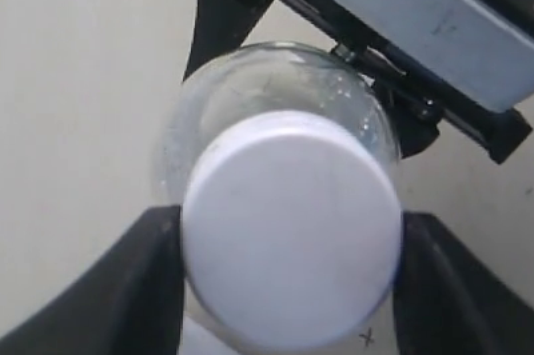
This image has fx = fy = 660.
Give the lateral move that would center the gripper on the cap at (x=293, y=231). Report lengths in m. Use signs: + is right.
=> -0.001
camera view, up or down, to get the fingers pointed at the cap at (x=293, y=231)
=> up
